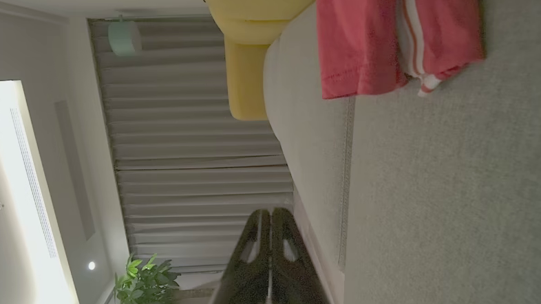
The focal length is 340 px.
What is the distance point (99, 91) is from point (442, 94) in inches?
151.49

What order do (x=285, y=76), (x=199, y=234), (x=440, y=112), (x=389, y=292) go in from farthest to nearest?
(x=199, y=234) > (x=285, y=76) > (x=389, y=292) > (x=440, y=112)

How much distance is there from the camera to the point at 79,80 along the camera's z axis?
11.376ft

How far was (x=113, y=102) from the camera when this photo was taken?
362.7 cm

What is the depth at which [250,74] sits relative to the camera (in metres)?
2.78

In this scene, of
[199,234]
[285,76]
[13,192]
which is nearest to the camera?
[285,76]

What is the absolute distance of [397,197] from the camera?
9.79 inches

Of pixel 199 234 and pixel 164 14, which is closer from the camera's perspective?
pixel 164 14

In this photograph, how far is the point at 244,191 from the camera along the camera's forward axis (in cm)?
392.5

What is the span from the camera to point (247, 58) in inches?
107.49

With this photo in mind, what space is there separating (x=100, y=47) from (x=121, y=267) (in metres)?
2.52

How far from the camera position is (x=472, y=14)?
0.537ft

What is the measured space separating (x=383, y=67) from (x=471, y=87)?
47 mm

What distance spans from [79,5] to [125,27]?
36.1 centimetres

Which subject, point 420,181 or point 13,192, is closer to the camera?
point 420,181

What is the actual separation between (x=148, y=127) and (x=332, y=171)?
3.42 m

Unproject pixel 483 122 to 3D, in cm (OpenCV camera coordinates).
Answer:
(10.1, -1.4, 16.2)

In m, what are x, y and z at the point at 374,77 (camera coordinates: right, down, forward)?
(0.058, -0.041, 0.197)

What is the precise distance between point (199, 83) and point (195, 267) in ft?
7.29

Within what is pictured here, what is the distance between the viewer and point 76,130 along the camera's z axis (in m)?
3.55

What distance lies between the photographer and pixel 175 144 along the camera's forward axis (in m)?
3.76

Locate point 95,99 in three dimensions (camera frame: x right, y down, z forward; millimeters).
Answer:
(-1793, -535, 3525)
